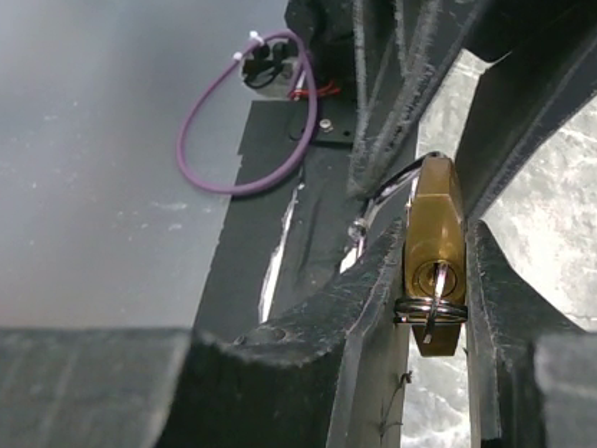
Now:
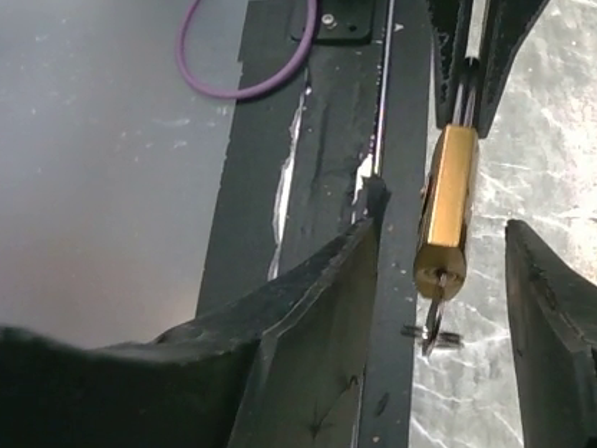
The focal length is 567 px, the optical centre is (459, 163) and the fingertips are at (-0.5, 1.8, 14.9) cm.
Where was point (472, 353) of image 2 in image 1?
[440, 443]
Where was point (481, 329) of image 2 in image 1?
[449, 419]
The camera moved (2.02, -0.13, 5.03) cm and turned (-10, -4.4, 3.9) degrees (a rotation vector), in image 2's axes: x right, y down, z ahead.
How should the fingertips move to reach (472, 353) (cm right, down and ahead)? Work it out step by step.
In image 1: (440, 443)
Lens distortion: small
With the camera's turn undone = (440, 443) rotated by (10, 4.4, -3.9) degrees = (498, 328)
Disparity in x = 498 - 472 = 26 px
Pixels from centre = 498 - 459 = 39 px
Depth = (focal length × move right - pixels from centre × move ahead) / disparity = (567 × 2.02 - 39 × 5.03) / 26 = (1145.34 - 196.17) / 26 = 949.17 / 26 = 36.5 cm
Right of the camera = (x - centre x) × depth / focal length = (472 - 459) × 36.5 / 567 = 0.8 cm
Down from the camera = (y - centre y) × depth / focal length = (353 - 163) × 36.5 / 567 = 12.2 cm
From the fingertips = (right, down, depth) - fingertips = (0.8, 12.2, 36.5) - (-0.5, 1.8, 14.9) = (1.3, 10.4, 21.6) cm
Is that point where the fingertips would close? no
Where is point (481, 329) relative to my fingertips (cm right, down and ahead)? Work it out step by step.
In image 1: (449, 419)
Lens distortion: small
With the camera's turn undone = (449, 419) rotated by (10, 4.4, -3.9) degrees = (505, 307)
Disparity in x = 505 - 481 = 24 px
Pixels from centre = 505 - 459 = 46 px
Depth = (focal length × move right - pixels from centre × move ahead) / disparity = (567 × 2.02 - 46 × 5.03) / 24 = (1145.34 - 231.38) / 24 = 913.96 / 24 = 38.1 cm
Right of the camera = (x - centre x) × depth / focal length = (481 - 459) × 38.1 / 567 = 1.5 cm
Down from the camera = (y - centre y) × depth / focal length = (329 - 163) × 38.1 / 567 = 11.2 cm
From the fingertips = (right, down, depth) - fingertips = (1.5, 11.2, 38.1) - (-0.5, 1.8, 14.9) = (2.0, 9.4, 23.2) cm
Is that point where the fingertips would close? no
